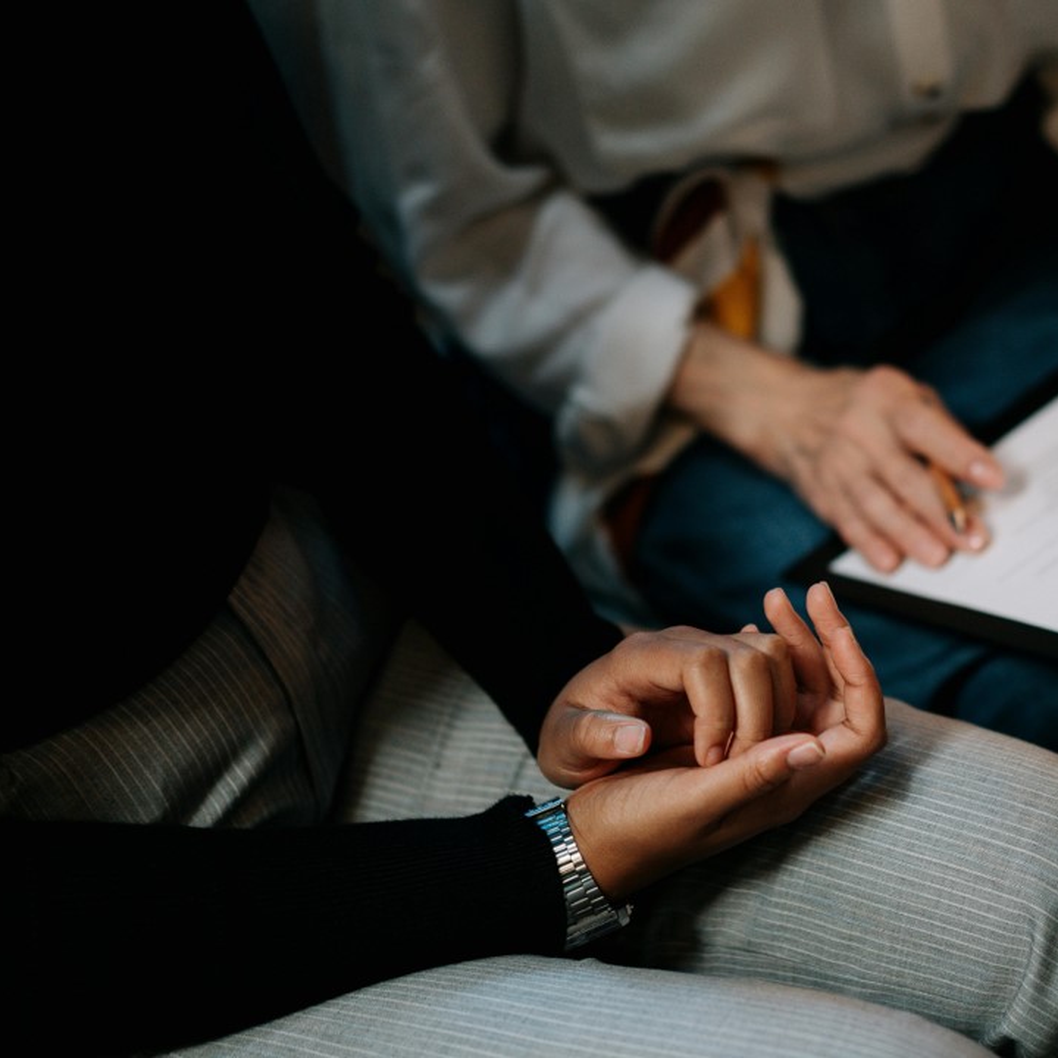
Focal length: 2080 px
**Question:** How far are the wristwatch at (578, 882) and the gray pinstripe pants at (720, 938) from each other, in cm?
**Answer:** About 6.0 centimeters apart.

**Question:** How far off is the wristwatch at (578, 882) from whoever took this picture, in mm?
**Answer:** It's roughly 742 millimeters from the lens.

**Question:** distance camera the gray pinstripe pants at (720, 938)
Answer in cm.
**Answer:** Close to 76.4 centimeters.

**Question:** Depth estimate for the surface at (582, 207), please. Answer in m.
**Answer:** The surface at (582, 207) sits about 0.984 meters away.

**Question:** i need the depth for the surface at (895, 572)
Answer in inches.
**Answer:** That's 34.5 inches.

